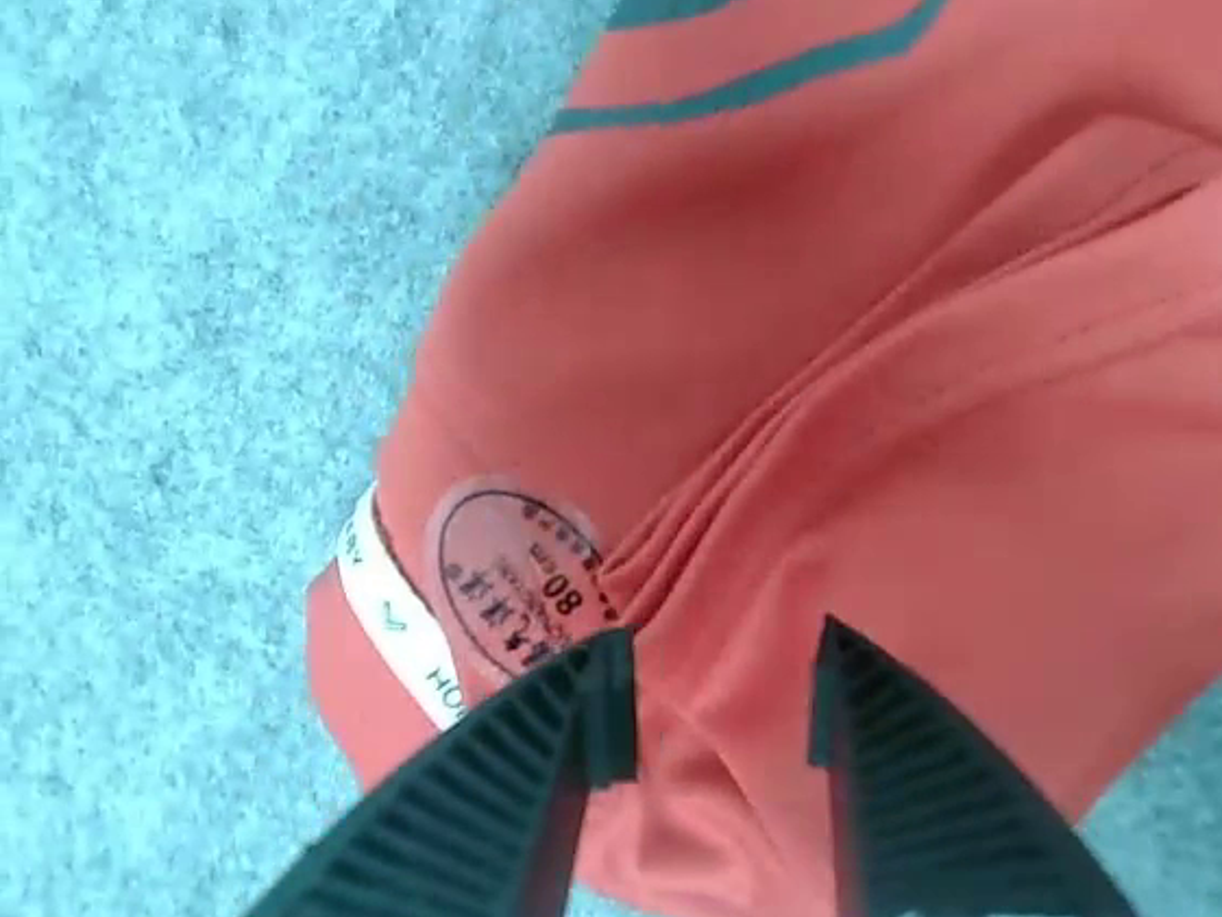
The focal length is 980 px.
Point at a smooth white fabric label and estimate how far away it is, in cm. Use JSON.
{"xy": [406, 634], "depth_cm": 14.5}
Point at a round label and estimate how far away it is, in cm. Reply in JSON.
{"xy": [517, 563], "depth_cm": 14.3}
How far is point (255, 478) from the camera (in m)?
0.185
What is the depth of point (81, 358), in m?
0.188
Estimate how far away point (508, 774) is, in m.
0.101
